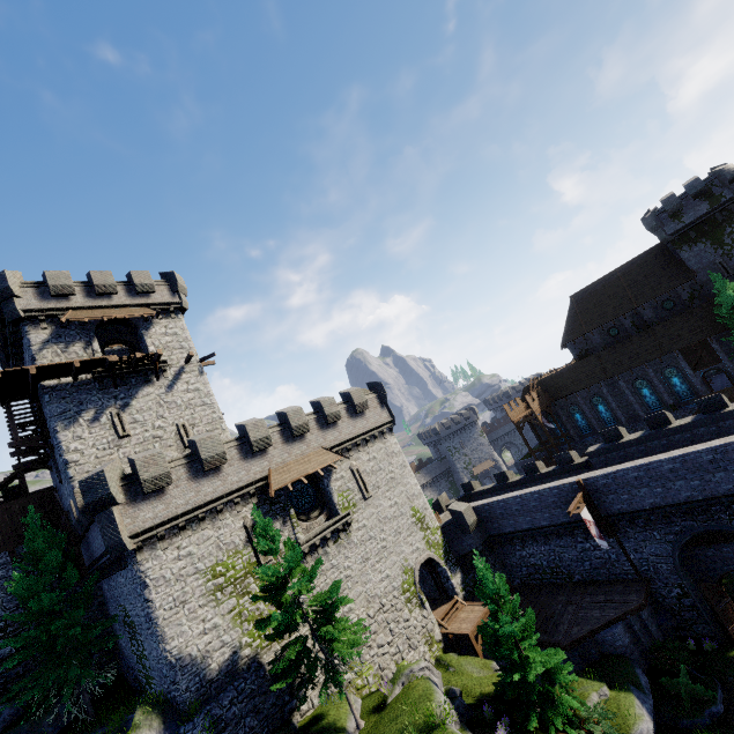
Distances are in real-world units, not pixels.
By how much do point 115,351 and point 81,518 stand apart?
19302 mm

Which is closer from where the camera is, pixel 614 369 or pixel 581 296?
pixel 614 369

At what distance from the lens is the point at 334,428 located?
27.2m

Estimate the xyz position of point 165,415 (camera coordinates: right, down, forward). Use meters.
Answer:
(-14.24, 3.46, 26.16)

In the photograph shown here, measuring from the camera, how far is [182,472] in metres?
19.8

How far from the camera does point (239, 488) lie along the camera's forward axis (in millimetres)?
21223

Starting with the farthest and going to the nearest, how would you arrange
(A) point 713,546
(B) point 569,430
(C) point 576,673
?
(B) point 569,430
(A) point 713,546
(C) point 576,673

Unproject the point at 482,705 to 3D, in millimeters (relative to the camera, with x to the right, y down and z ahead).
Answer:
(5917, 17389, 18917)

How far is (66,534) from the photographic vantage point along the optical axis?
22.4 metres

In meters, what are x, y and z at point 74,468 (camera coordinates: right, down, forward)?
(-17.25, 6.02, 21.80)

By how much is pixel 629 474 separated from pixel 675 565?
592cm

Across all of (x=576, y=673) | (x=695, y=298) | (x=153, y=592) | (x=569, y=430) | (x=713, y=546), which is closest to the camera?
(x=153, y=592)

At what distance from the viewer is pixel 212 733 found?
15.3 metres

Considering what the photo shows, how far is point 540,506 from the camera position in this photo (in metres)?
27.1

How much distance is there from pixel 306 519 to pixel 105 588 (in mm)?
14088

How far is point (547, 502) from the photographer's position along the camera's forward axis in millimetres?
26665

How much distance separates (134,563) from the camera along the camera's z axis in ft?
57.0

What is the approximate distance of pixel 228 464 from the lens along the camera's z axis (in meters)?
21.5

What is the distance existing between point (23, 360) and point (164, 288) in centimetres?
1049

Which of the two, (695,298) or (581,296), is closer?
(695,298)

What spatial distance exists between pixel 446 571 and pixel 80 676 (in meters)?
22.6

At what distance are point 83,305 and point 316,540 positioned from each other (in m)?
22.4

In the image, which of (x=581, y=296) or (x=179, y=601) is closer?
(x=179, y=601)
